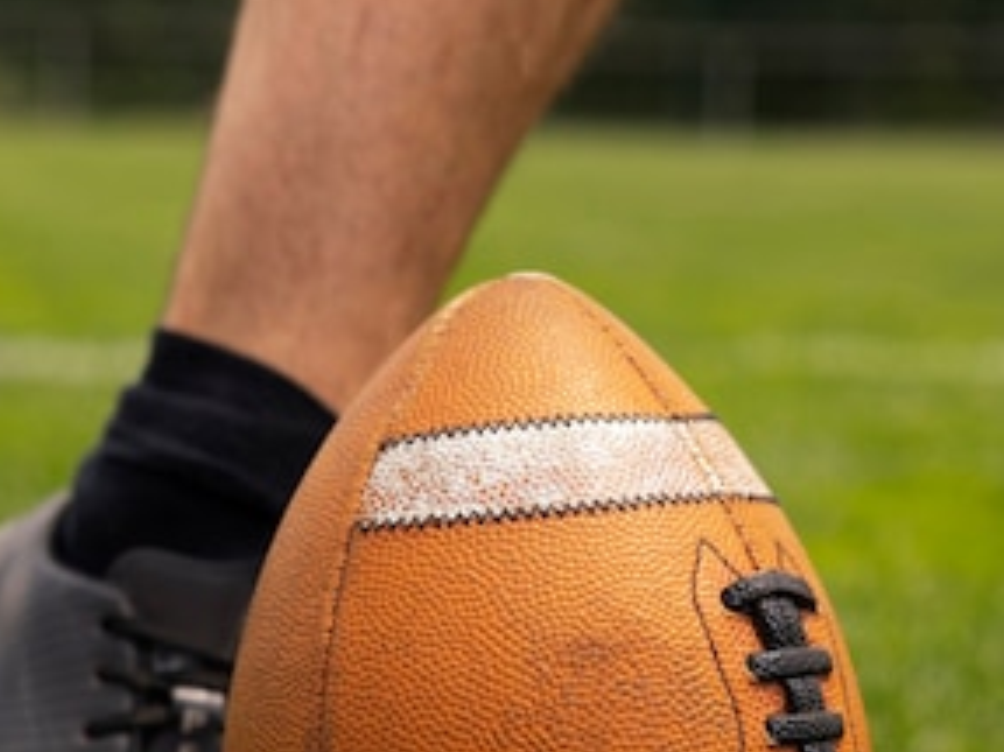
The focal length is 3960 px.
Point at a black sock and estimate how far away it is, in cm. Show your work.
Location: (194, 459)
Endpoints: (61, 554), (299, 386)
Size in pixels = sqrt((299 - 61)^2 + (554 - 386)^2) = 291 px
Real size: about 8.4 cm
Depth = focal length * real size / size in pixels = 3960 * 8.4 / 291 = 114.3 cm
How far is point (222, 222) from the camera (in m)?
1.146
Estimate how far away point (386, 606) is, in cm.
96.9
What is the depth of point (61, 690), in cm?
113.8
